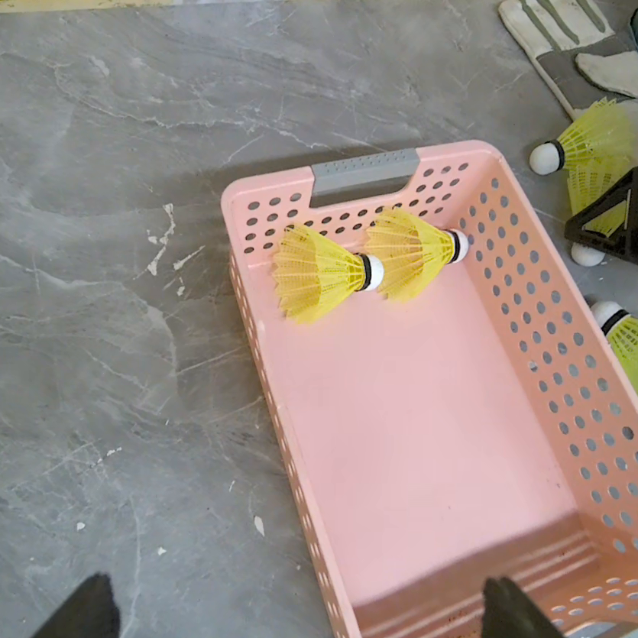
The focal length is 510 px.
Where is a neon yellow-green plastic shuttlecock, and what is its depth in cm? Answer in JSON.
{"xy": [416, 248], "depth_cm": 37.3}
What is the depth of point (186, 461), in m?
0.329
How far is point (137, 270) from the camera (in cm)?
37.6
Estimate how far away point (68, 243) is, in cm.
37.6
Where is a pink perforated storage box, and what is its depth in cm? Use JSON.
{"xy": [471, 452], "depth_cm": 36.3}
